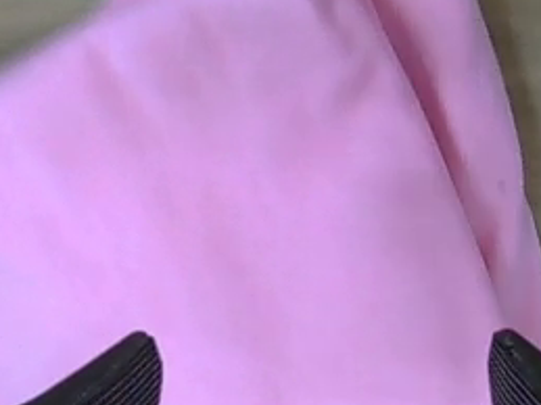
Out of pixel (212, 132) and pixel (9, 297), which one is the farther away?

pixel (9, 297)

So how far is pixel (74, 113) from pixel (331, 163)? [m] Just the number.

0.075

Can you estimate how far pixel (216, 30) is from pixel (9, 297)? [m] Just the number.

0.118

